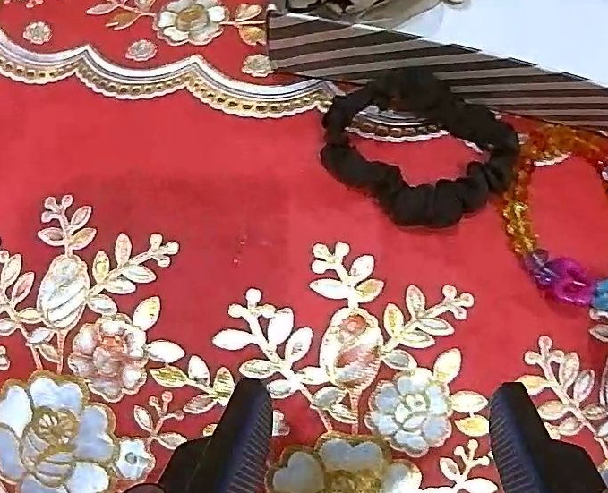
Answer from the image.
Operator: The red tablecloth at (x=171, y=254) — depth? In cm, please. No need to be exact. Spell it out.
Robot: nineteen centimetres
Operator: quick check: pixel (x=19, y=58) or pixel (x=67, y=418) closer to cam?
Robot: pixel (x=67, y=418)
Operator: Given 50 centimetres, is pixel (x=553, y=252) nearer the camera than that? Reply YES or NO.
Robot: YES
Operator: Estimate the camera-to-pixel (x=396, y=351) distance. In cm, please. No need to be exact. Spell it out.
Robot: eighteen centimetres
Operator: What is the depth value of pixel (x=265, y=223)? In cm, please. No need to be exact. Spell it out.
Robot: nineteen centimetres
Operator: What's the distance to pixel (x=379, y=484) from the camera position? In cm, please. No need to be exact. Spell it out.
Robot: seventeen centimetres
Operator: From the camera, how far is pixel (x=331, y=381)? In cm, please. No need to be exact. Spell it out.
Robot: eighteen centimetres
